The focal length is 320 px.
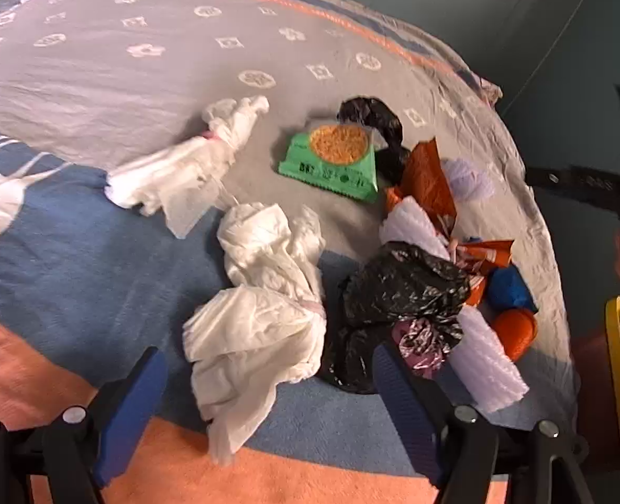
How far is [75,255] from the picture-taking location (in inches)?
5.57

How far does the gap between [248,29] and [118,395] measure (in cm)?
52.0

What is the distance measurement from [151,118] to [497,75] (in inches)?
68.21

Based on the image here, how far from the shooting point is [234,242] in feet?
0.553

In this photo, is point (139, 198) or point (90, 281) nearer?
point (90, 281)

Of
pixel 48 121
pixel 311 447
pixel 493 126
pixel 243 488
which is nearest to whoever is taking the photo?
pixel 243 488

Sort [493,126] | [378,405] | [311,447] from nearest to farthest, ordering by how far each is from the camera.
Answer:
[311,447]
[378,405]
[493,126]

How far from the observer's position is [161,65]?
0.291 m

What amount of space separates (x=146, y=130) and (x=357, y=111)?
19.5 centimetres

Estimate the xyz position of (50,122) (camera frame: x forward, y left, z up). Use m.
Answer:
(0.187, 0.212, 0.113)

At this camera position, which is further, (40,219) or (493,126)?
(493,126)

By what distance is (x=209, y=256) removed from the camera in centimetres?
17.8

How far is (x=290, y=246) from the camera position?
0.181 m

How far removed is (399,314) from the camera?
0.144m

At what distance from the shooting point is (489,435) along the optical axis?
0.063 metres

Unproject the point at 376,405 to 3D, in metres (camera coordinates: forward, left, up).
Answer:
(0.160, -0.038, -0.083)

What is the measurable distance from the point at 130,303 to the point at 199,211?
0.067m

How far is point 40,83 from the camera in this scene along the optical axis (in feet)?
0.680

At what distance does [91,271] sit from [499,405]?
0.818 ft

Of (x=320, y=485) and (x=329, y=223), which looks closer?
(x=320, y=485)

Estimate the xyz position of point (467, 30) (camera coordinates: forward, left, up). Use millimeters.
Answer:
(1171, -819, 1090)

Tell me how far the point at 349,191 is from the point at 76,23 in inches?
19.00

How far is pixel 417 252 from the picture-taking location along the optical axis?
157 mm
